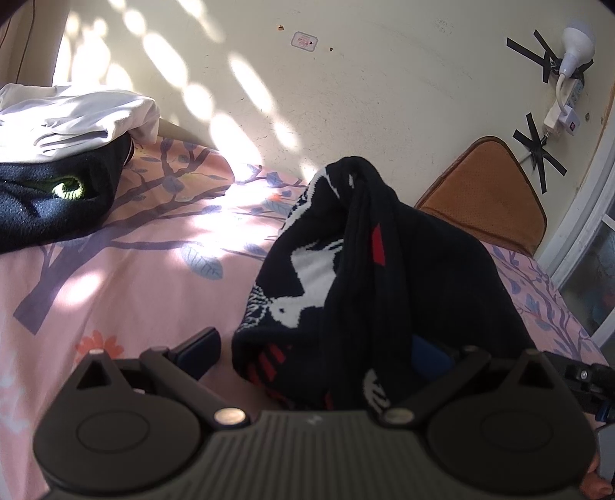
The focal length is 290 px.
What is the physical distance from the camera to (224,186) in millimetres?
315

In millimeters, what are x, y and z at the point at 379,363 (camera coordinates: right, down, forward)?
(28, 42, 114)

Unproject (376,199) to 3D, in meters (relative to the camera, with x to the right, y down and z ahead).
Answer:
(0.030, -0.030, 0.133)

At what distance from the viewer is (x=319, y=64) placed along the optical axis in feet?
1.064

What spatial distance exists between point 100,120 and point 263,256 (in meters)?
0.179

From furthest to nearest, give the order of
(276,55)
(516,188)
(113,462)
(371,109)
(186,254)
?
(516,188) > (371,109) > (276,55) > (186,254) > (113,462)

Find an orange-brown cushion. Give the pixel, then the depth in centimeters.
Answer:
[488, 196], 45.8 centimeters

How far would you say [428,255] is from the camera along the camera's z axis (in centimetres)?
13.9

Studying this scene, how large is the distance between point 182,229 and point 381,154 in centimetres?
32.5

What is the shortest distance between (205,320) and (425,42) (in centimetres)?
45.3

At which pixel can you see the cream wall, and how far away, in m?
[346, 96], 0.356 m

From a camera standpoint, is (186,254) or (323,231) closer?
(323,231)

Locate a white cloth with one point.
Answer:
(73, 119)

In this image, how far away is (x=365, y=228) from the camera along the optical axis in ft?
0.427

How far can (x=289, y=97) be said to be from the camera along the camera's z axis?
34.9 centimetres

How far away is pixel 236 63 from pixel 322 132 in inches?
6.37

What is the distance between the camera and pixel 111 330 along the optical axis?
119 millimetres

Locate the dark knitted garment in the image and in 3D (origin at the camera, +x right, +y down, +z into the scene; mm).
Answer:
[369, 277], at (24, 6, 124)

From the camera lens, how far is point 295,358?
119 millimetres

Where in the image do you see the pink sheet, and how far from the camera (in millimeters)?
(127, 277), 151 millimeters

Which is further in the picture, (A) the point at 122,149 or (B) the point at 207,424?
(A) the point at 122,149

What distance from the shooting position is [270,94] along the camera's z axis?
13.49 inches
